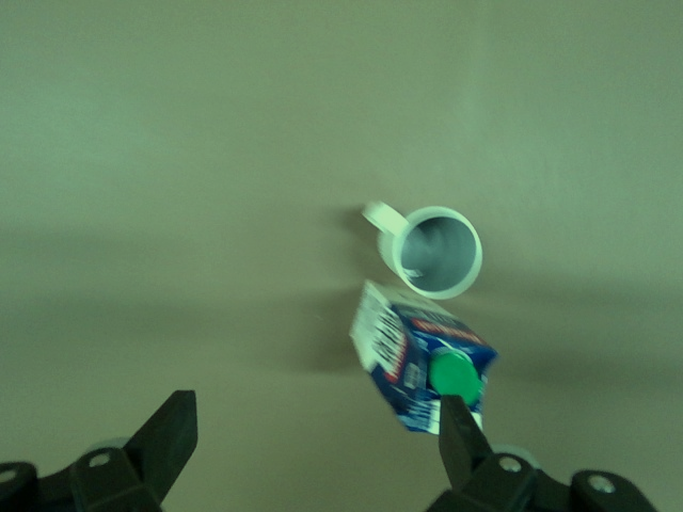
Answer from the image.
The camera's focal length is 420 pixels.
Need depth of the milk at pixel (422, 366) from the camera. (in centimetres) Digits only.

26.5

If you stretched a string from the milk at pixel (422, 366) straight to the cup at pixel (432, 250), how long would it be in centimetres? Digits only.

23.0

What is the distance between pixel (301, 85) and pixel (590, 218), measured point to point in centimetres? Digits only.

37.1

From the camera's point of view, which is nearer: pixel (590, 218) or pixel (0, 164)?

pixel (0, 164)

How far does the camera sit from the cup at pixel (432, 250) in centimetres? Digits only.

47.4

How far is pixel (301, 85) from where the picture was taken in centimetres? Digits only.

43.8

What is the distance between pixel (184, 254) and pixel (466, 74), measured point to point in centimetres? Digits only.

36.9

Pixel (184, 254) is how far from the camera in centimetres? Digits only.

45.2

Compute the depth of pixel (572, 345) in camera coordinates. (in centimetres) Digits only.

51.5

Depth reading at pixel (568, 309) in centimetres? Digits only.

50.7

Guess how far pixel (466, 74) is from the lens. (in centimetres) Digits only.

45.4

